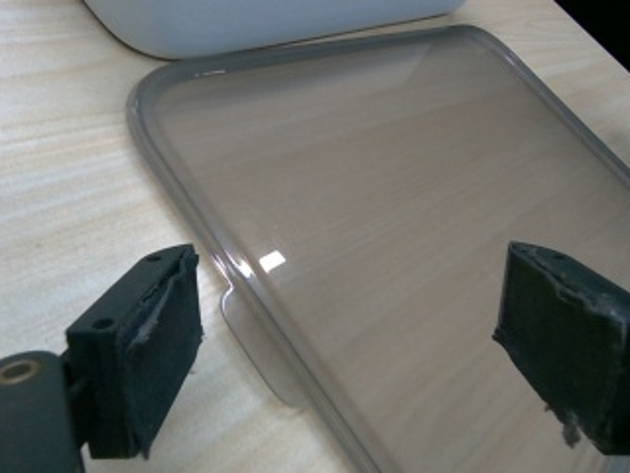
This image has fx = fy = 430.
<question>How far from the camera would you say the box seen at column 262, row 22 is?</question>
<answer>The camera sees the box seen at column 262, row 22 at a depth of 21.0 centimetres.</answer>
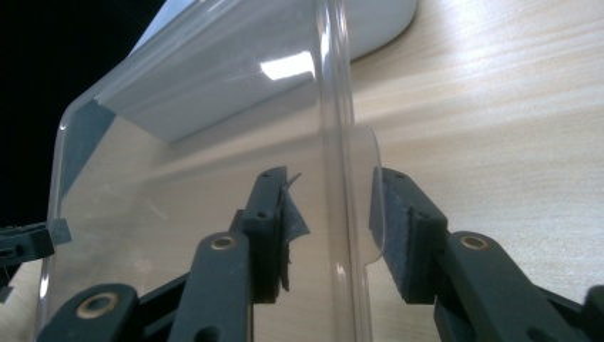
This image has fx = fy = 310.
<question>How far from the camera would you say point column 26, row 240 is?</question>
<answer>The camera sees point column 26, row 240 at a depth of 25.6 centimetres.</answer>
